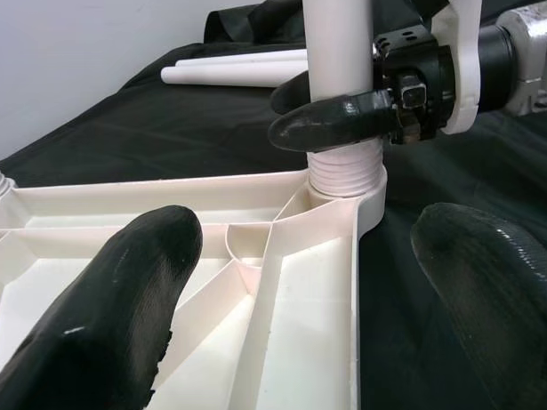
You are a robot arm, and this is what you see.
1. Identify whichever of point (112,196) and point (463,245) lies farther from the camera.
A. point (112,196) B. point (463,245)
A
2. How far does the camera sit from point (317,28)?
A. 112mm B. 190mm
B
3. Of point (256,390) and point (286,67), which sits deeper in the scene?
A. point (256,390) B. point (286,67)
B
4. Distance, point (441,249) to point (317,28)?
A. 33mm B. 70mm C. 16mm D. 149mm
D
5. Out of point (478,60) and point (441,249), which one is the farther away?
A. point (478,60) B. point (441,249)
A
